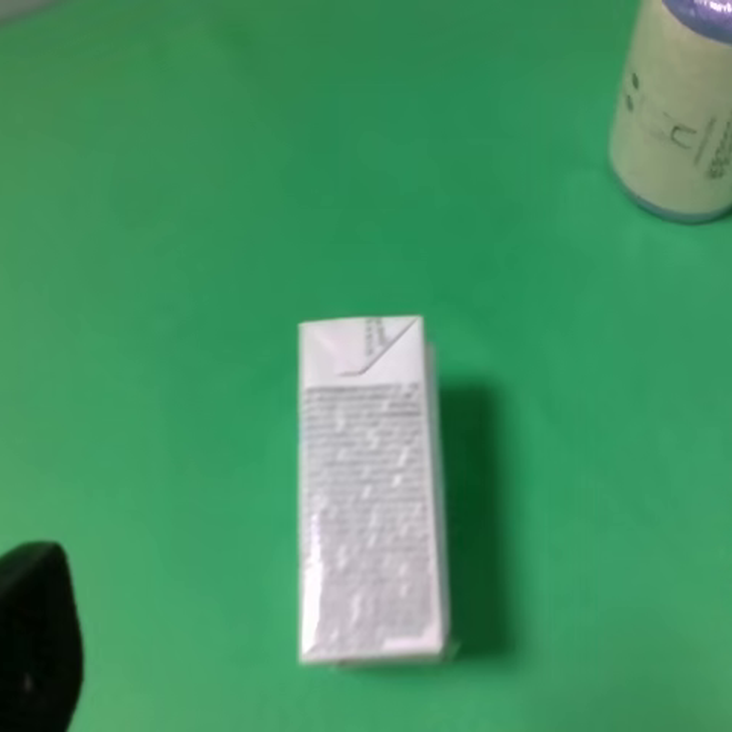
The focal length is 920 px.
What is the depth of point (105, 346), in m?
0.374
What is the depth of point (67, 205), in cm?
40.1
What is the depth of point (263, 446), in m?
0.355
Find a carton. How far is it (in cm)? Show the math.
Location: (369, 487)
Edges: (374, 317), (374, 661)
Apparent size = 661 − 317 = 344 px
Physical size ≈ 10.4 cm
Distance = focal length × physical size / apparent size = 920 × 10.4 / 344 = 27.8 cm
